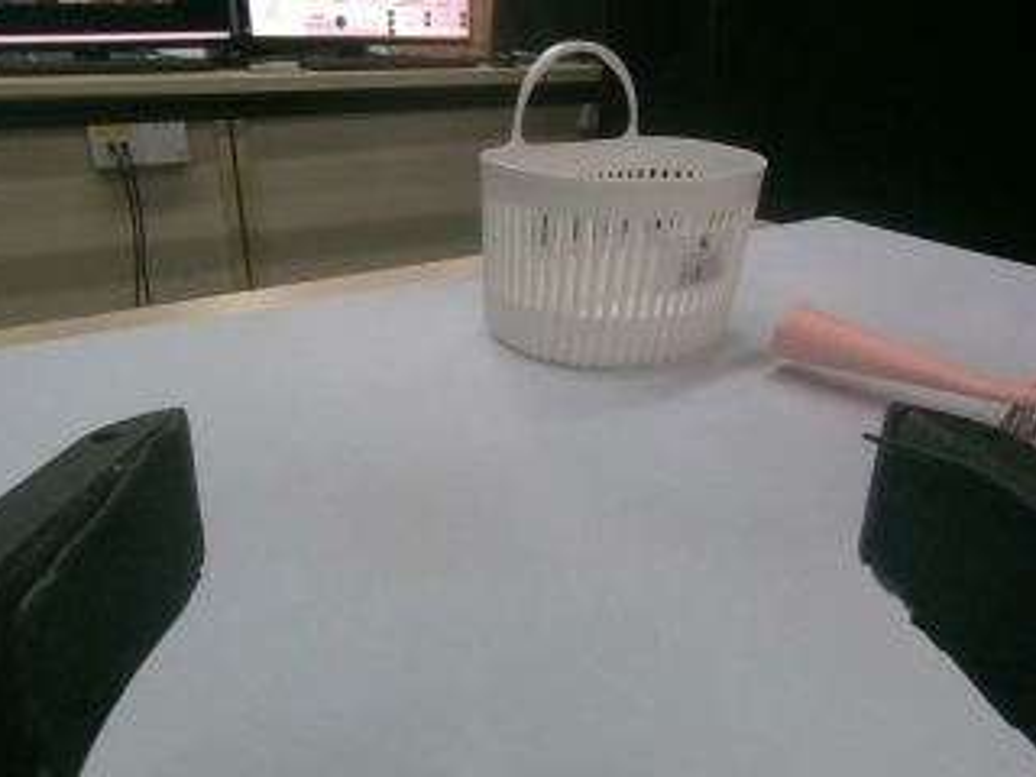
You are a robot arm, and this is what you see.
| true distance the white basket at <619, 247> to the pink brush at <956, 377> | 16 cm |
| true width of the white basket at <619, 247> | 14 cm |
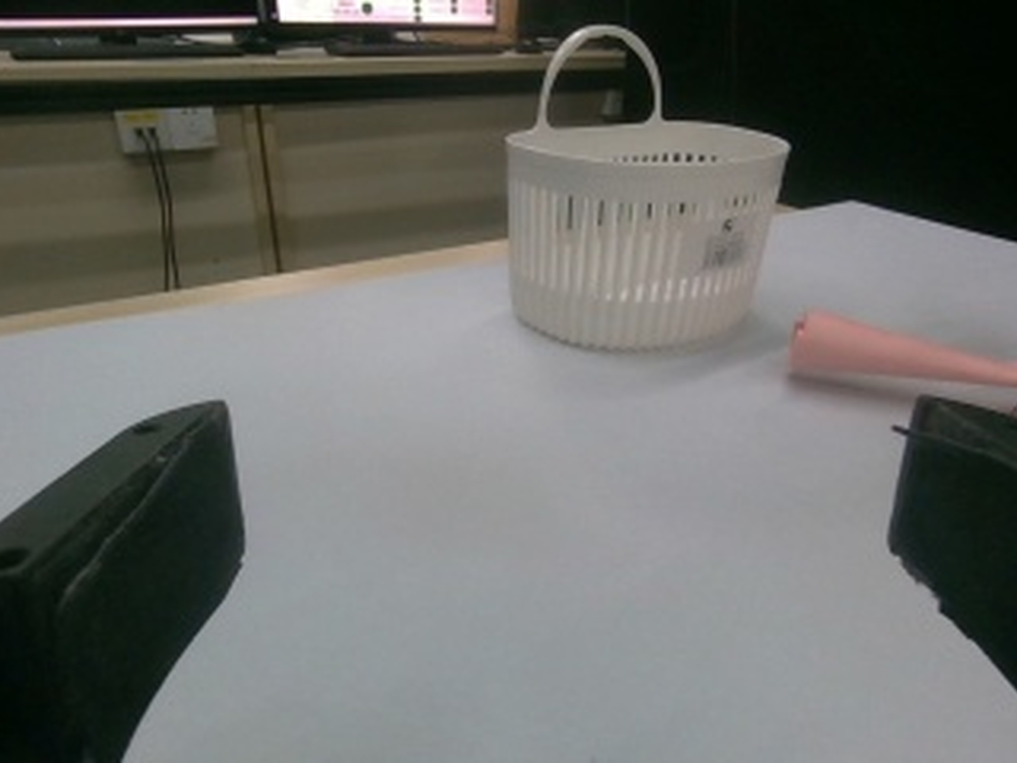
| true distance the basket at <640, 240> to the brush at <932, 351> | 14 cm |
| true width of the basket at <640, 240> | 14 cm |
